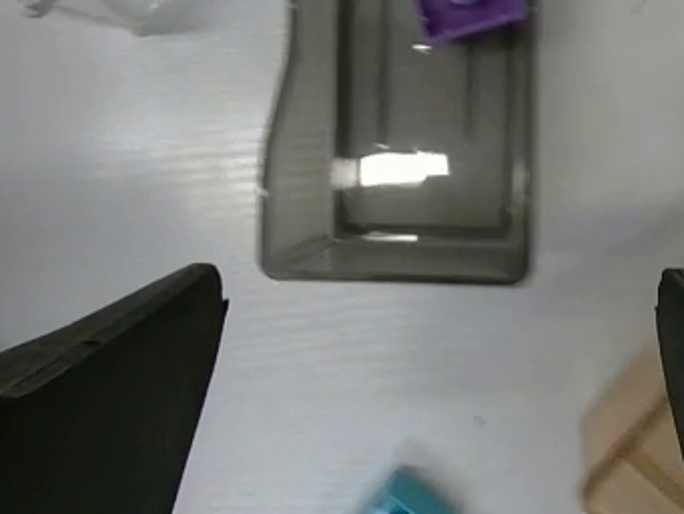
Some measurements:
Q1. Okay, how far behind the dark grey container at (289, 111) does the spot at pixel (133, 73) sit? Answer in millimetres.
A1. 66 mm

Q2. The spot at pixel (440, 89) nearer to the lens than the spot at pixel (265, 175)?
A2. no

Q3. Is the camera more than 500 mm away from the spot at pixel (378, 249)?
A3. no

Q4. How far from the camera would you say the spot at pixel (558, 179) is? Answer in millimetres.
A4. 275 mm

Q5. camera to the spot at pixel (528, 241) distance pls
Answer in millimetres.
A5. 231 mm

